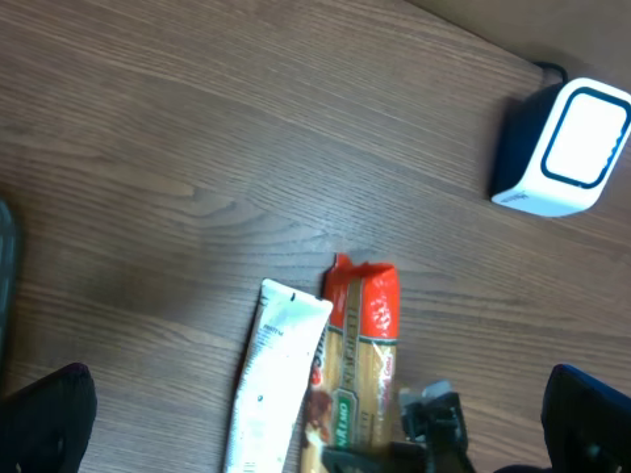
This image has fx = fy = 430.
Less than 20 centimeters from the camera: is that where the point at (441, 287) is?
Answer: No.
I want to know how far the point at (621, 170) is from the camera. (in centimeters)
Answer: 50.0 centimeters.
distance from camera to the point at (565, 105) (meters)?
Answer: 0.382 meters.
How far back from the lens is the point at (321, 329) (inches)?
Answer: 15.7 inches.
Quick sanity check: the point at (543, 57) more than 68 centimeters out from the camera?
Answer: No.
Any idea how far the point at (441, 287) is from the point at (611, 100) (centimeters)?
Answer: 23.2 centimeters.
